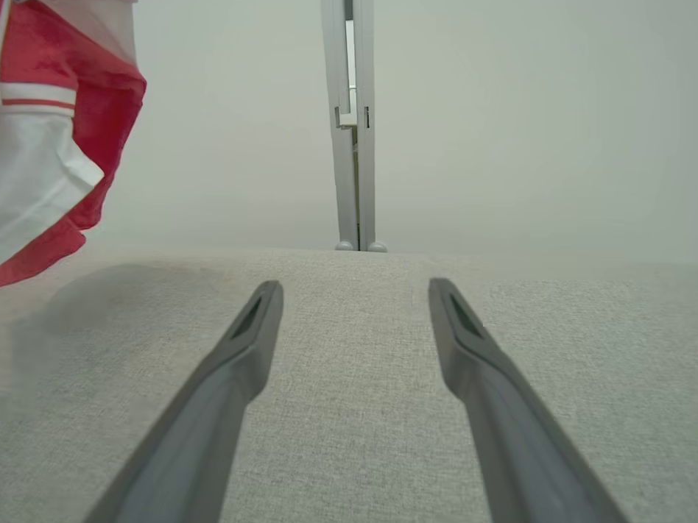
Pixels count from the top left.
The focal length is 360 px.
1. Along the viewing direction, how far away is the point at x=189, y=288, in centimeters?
approx. 37.0 cm
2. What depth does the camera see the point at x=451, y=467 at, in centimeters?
approx. 19.7 cm
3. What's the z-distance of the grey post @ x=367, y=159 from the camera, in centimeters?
approx. 67.5 cm
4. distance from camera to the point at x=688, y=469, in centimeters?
approx. 19.0 cm
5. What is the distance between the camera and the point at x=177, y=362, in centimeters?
approx. 27.3 cm
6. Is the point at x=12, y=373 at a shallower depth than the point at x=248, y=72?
yes
